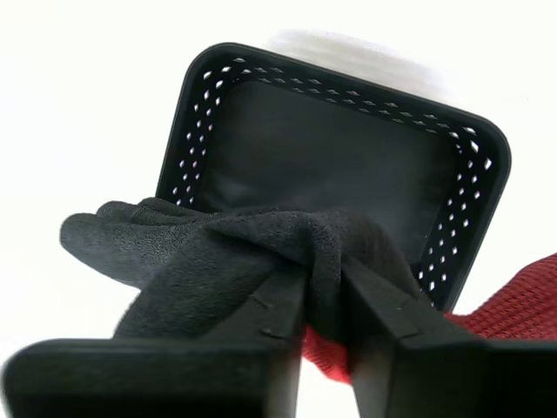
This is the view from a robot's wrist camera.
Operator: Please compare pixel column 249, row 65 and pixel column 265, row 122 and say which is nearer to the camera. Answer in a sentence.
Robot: Pixel column 249, row 65 is in front.
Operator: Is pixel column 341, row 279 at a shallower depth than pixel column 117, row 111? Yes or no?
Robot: Yes
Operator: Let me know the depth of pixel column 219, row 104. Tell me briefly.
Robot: 9.6 in.
